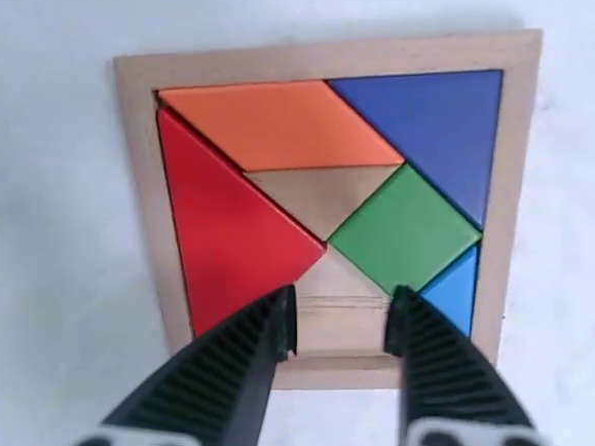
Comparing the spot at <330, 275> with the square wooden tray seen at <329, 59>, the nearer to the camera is the square wooden tray seen at <329, 59>.
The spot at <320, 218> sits 14.6 centimetres from the camera.
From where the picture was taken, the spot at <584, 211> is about 14.9 centimetres away.
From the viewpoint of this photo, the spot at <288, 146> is 13.8 centimetres away.
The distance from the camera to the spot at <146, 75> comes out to 13.5 centimetres.
